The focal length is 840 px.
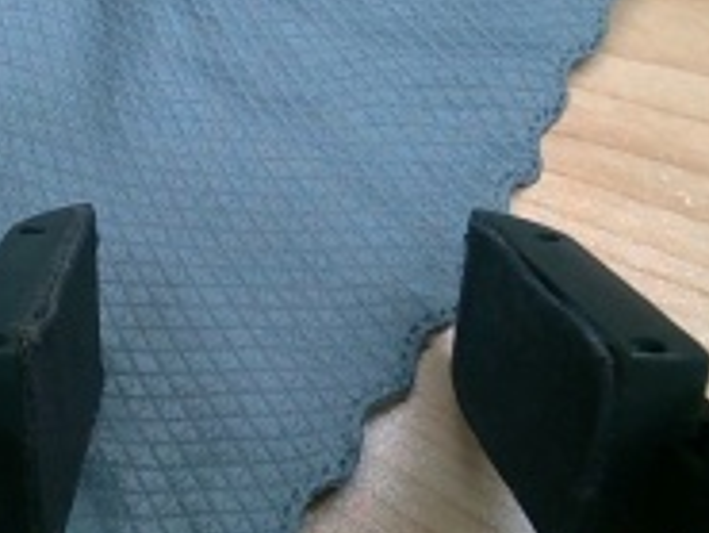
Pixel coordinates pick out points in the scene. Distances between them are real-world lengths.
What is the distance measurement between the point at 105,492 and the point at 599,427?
50 mm

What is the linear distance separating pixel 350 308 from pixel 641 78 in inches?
2.60

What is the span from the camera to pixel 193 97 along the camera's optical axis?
0.421 feet

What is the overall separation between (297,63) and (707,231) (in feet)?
0.216

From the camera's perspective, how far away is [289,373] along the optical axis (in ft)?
0.357

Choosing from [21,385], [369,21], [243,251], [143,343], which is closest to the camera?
[21,385]

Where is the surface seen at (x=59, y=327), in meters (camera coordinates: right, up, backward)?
(-0.027, -0.006, -0.073)

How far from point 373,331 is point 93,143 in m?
0.050

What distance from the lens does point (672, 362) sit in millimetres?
70

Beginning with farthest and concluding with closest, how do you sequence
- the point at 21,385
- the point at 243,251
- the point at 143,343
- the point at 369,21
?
the point at 369,21, the point at 243,251, the point at 143,343, the point at 21,385

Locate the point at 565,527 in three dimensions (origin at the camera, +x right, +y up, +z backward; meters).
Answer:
(0.018, -0.022, -0.076)

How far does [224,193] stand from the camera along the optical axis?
121mm

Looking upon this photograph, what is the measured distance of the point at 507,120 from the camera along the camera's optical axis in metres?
0.135

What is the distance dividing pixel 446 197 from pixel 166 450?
5.7cm

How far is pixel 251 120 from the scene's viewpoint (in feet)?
0.419

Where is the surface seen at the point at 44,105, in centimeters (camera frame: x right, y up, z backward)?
(-4.8, 2.5, -12.4)

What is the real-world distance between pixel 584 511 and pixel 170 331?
0.156 feet

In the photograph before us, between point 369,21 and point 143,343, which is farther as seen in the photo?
point 369,21

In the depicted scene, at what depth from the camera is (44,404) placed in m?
0.068

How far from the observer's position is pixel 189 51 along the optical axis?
0.436ft

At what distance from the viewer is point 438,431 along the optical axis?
0.357 ft

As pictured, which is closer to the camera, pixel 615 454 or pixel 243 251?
pixel 615 454

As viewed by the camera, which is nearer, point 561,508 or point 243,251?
point 561,508
